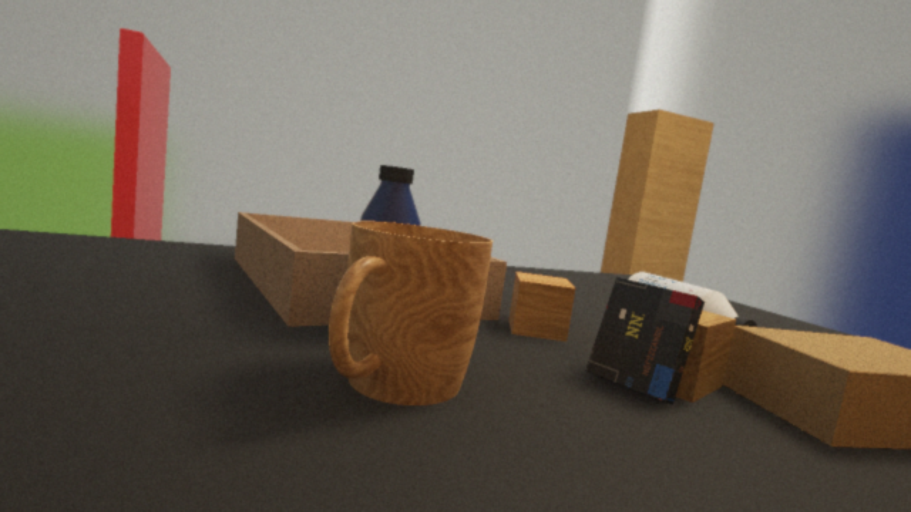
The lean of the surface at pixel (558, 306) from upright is 0 deg.
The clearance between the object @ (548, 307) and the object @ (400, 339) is 13.8 cm.
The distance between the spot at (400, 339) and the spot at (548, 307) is 24.3 cm.
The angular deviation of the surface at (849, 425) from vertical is 0 deg.
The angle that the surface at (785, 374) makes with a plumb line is 0 deg.
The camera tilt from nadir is 83 deg.
